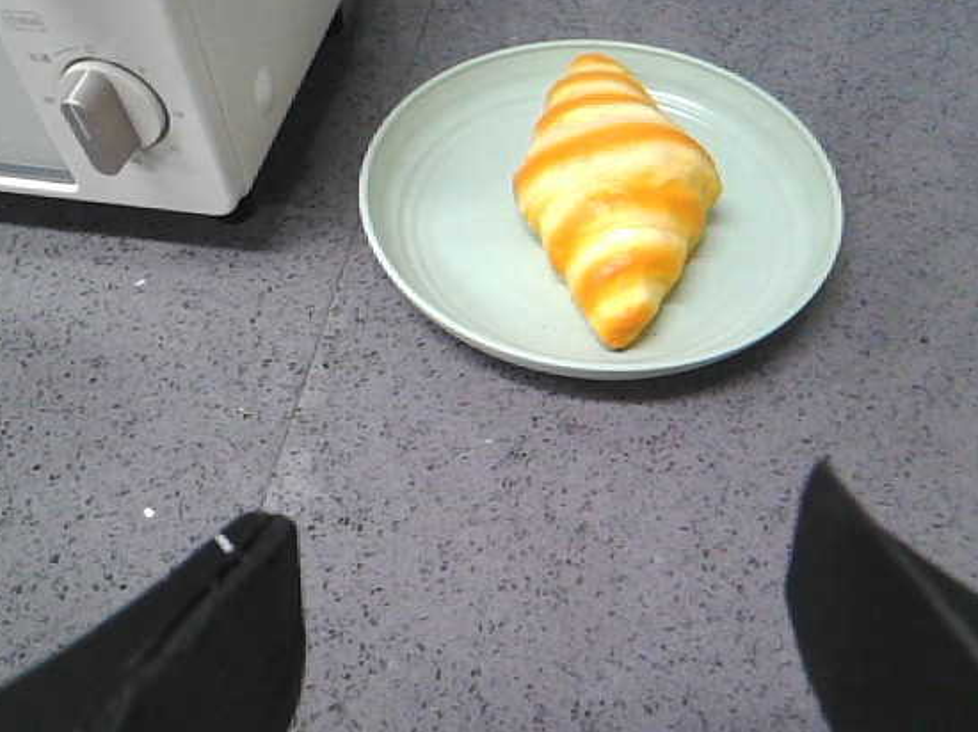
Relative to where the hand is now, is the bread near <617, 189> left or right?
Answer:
Right.
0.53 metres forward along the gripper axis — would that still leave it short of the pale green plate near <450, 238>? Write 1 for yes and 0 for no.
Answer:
0
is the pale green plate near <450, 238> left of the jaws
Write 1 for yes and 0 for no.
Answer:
1
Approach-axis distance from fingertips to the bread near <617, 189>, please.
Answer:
227 millimetres.
